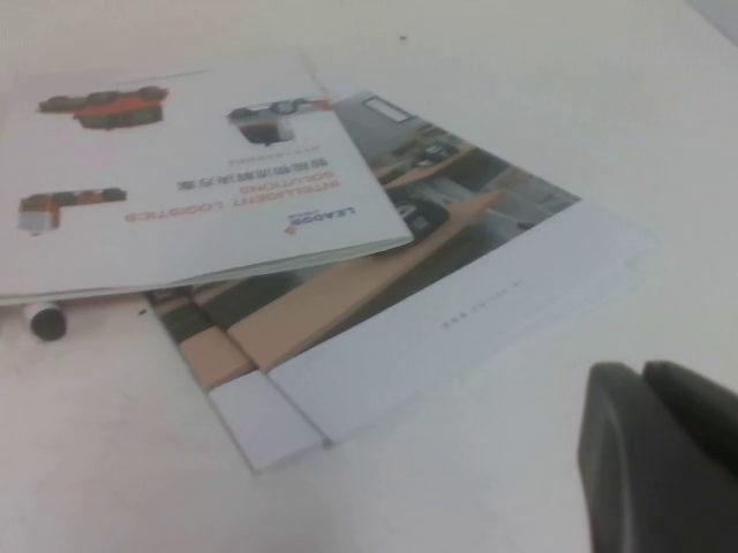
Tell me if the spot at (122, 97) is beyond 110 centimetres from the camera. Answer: no
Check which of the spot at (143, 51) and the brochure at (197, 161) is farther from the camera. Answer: The spot at (143, 51) is the more distant one.
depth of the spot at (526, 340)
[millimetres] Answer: The camera is 320 millimetres from the spot at (526, 340).
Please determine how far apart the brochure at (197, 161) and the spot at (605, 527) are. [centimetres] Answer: Roughly 38.8 centimetres.
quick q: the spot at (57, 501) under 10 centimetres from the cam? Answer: no
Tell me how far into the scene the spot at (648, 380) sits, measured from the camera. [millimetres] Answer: That's 106 millimetres.
